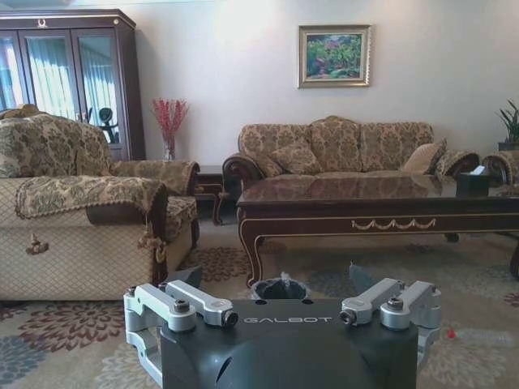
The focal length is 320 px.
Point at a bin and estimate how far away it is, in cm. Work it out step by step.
Location: (280, 289)
Edge pixels: (253, 285), (306, 286)
Apparent size = √((306 - 253)² + (286 - 285)²) = 53 px
Actual size ≈ 21.2 cm
Depth = focal length · actual size / apparent size = 320 · 21.2 / 53 = 128.0 cm
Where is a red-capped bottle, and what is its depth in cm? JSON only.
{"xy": [471, 333], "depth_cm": 131.2}
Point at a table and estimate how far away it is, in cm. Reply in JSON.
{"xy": [372, 203], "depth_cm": 166.7}
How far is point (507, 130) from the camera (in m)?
3.59
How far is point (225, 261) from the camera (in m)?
2.19
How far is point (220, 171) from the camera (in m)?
3.01
